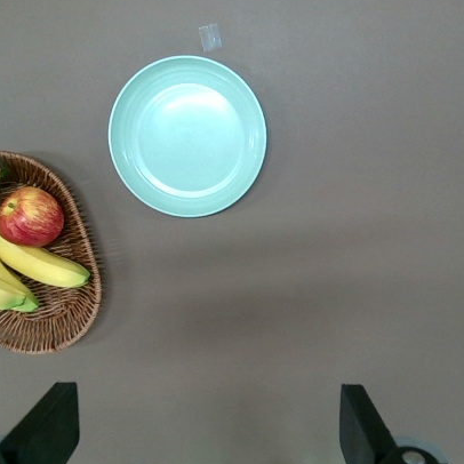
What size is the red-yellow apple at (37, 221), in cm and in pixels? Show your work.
True span ≈ 7.3 cm
Endpoints: (2, 203), (59, 232)
Apparent span = √((59 - 2)² + (232 - 203)²) = 64 px
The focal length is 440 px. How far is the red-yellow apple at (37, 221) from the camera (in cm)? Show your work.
Distance from the camera = focal length · true span / apparent span = 440 · 7.3 / 64 = 50.2 cm
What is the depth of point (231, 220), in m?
0.589
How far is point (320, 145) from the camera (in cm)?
56.7
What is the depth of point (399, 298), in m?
0.604
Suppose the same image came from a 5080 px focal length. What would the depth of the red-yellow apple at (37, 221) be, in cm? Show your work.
Distance from the camera = focal length · true span / apparent span = 5080 · 7.3 / 64 = 579.4 cm
